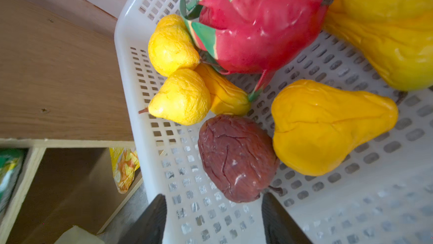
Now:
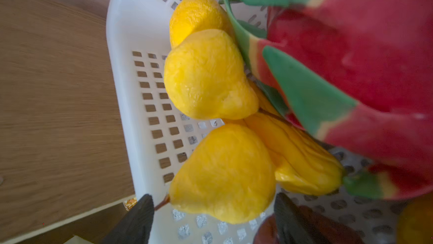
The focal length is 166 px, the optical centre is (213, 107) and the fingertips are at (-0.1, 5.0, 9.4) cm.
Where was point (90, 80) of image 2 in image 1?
[101, 73]
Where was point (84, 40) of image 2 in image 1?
[97, 49]
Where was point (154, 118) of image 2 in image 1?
[143, 80]
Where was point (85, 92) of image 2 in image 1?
[96, 78]
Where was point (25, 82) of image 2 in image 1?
[60, 66]
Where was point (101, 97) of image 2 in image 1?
[107, 83]
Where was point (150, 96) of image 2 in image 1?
[141, 69]
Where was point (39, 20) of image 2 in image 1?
[68, 35]
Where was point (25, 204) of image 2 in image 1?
[61, 125]
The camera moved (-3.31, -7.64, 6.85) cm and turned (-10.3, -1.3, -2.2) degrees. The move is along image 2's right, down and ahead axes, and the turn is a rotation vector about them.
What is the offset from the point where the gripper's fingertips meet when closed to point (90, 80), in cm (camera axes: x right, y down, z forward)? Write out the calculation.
In image 1: (101, 73)
Lens distortion: small
Corrected for the turn = (101, 73) rotated by (10.3, 1.3, 2.2) degrees = (102, 37)
Shift in y = 37 - 80 = -43 px
Pixels from centre = 37 - 107 = -70 px
Depth = (focal length × move down - pixels from centre × move ahead) / shift = (166 × (-7.64) - (-70) × 6.85) / (-43) = (-1268.24 - (-479.5)) / (-43) = -788.74 / (-43) = 18.3 cm
Right of the camera = (x - centre x) × depth / focal length = (90 - 213) × 18.3 / 166 = -13.6 cm
Down from the camera = (y - centre y) × depth / focal length = (80 - 107) × 18.3 / 166 = -3.0 cm
From the fingertips = (right, down, depth) - fingertips = (-13.6, -3.0, 18.3) - (-0.1, 5.0, 9.4) = (-13.5, -8.0, 8.9) cm
Between the fingers? no
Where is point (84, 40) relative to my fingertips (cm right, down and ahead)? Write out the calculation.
In image 1: (97, 49)
Lens distortion: small, but non-square pixels can throw off triangulation
Depth by eye ≈ 21.1 cm
Right of the camera ≈ -16.4 cm
Down from the camera ≈ -8.1 cm
From the fingertips = (right, down, depth) - fingertips = (-16.4, -8.1, 21.1) - (-0.1, 5.0, 9.4) = (-16.3, -13.1, 11.7) cm
Between the fingers? no
